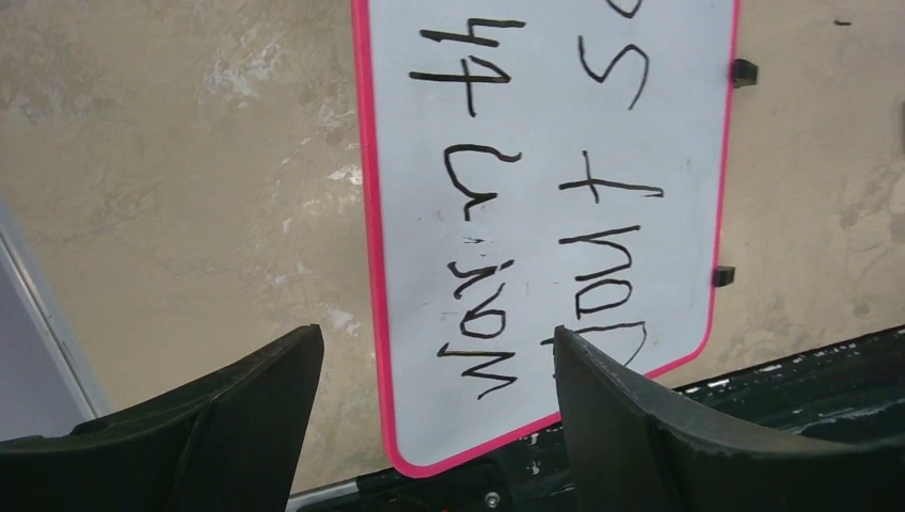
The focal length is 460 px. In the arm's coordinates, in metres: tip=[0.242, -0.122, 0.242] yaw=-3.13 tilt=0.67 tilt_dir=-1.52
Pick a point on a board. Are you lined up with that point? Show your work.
Board: pixel (544, 109)
Going straight down, the gripper lands at: (446, 285)
Gap right in the picture ≈ 0.049 m
Gap up in the picture ≈ 0.085 m
Picture right, in the arm's axes = (cos(yaw), sin(yaw)) = (cos(-3.13), sin(-3.13)) = (-1.000, -0.012)
Picture up, in the arm's axes = (-sin(yaw), cos(yaw)) = (0.012, -1.000)
Move = gap right * picture right + gap up * picture up = 0.049 * (-1.000, -0.012) + 0.085 * (0.012, -1.000) = (-0.048, -0.086) m
Goal = tip + move = (0.242, -0.122) + (-0.048, -0.086) = (0.194, -0.208) m
Length of the move = sqrt((-0.048)^2 + (-0.086)^2) = 0.098 m
Lined up (within 0.02 m)? 0.098 >= 0.02, so no
